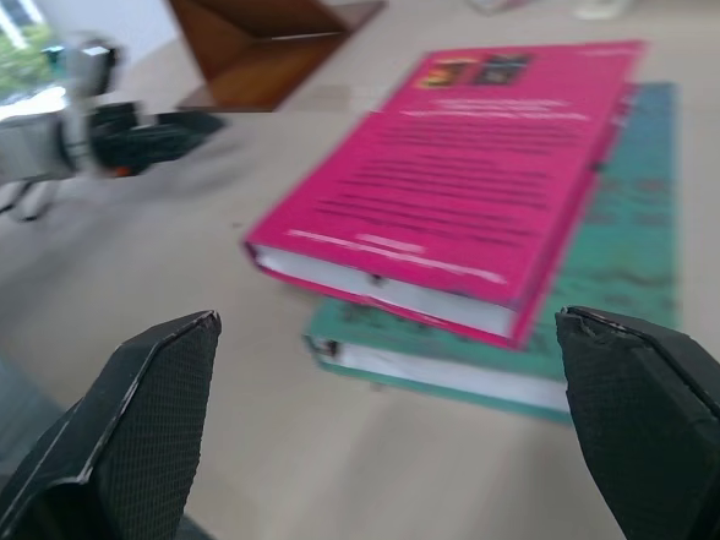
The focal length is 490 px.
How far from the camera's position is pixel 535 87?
30.9 centimetres

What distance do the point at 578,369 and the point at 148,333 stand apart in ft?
0.258

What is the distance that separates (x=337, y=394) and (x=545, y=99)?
0.700 ft

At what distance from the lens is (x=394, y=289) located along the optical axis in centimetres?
22.0

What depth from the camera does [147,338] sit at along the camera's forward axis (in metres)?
0.077

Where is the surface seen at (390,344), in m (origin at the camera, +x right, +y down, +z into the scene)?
(0.014, 0.035, 0.229)

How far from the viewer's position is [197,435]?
0.085 meters

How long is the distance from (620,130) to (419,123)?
0.396 feet

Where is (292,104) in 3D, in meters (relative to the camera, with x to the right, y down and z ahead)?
(-0.075, -0.181, 0.525)

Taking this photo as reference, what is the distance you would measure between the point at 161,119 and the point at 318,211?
267 mm

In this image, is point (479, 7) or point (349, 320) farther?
point (479, 7)

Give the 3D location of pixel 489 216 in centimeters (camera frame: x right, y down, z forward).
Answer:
(6.0, -2.5, 22.5)

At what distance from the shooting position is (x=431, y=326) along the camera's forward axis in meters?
0.222

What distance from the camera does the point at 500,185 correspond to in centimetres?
24.3

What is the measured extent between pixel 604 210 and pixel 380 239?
0.380 feet

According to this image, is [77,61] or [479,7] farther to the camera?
[479,7]

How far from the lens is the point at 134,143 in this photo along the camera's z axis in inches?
16.36

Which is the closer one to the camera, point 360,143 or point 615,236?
point 615,236

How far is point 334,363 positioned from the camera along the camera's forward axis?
26.1cm

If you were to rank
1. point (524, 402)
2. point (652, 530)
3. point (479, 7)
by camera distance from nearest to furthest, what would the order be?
point (652, 530)
point (524, 402)
point (479, 7)

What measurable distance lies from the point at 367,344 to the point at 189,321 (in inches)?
5.98

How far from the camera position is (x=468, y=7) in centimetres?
57.9

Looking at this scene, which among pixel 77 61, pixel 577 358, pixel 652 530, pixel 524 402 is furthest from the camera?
pixel 77 61
